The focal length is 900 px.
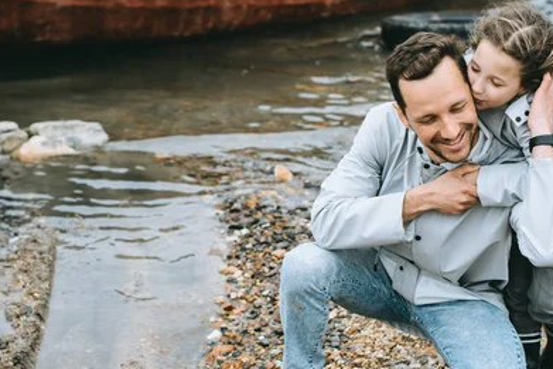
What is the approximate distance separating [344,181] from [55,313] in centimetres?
229

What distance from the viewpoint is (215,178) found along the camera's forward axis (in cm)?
672

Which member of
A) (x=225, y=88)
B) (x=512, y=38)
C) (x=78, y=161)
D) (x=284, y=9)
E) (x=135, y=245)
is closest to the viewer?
(x=512, y=38)

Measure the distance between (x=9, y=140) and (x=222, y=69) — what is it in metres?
3.05

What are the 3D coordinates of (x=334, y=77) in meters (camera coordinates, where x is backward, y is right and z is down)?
(-9.60, 0.61, -1.14)

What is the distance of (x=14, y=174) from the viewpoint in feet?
22.4

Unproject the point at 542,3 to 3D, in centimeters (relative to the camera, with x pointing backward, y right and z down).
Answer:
(-1320, 383, -261)

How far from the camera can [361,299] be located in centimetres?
341

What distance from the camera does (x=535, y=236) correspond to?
2.97 meters

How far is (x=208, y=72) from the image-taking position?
31.5ft

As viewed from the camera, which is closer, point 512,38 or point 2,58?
point 512,38

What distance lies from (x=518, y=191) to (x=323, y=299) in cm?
82

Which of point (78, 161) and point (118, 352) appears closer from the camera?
point (118, 352)

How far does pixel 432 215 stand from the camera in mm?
3187

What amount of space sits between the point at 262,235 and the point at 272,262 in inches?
15.4

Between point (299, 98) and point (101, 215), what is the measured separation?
125 inches

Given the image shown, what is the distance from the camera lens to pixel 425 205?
10.3 ft

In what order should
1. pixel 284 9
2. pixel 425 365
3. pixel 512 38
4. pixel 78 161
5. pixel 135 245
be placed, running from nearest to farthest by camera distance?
pixel 512 38 < pixel 425 365 < pixel 135 245 < pixel 78 161 < pixel 284 9

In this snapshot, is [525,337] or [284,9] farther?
[284,9]

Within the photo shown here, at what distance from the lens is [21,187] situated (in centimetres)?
659

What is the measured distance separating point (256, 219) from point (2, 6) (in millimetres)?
4550

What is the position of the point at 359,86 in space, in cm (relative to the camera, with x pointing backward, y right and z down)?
(-927, 85, -100)

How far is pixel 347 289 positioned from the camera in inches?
133
